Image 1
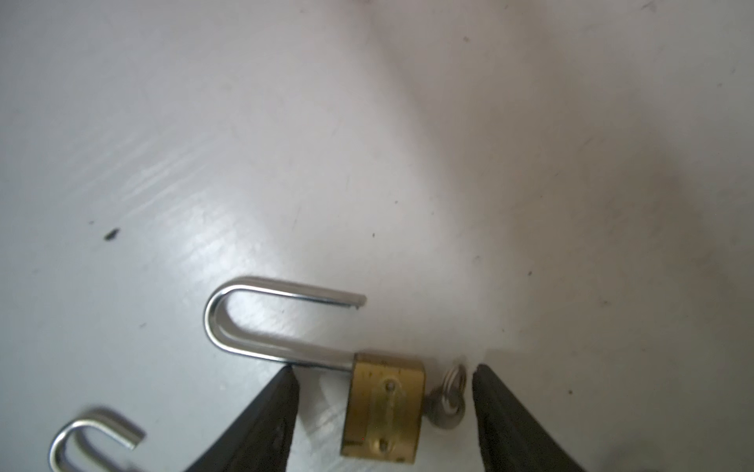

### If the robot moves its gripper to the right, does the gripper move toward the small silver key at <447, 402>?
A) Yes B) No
A)

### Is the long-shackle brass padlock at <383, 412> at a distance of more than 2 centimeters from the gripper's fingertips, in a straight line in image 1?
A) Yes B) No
B)

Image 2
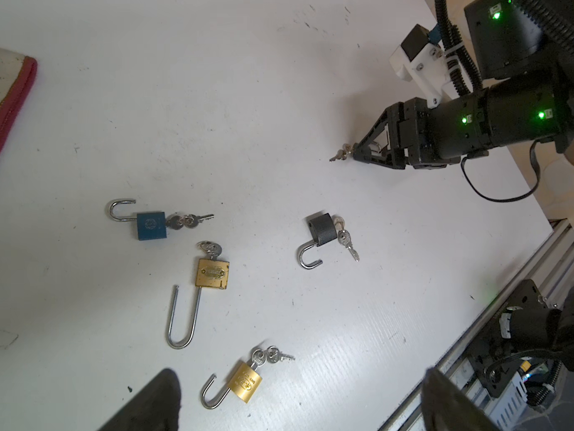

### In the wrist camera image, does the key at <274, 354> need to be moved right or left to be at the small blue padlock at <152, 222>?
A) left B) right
A)

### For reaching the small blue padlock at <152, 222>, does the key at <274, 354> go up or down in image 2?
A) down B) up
B)

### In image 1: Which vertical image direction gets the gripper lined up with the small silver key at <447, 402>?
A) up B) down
B)

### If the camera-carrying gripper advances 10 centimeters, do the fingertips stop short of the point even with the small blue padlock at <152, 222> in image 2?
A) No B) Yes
B)

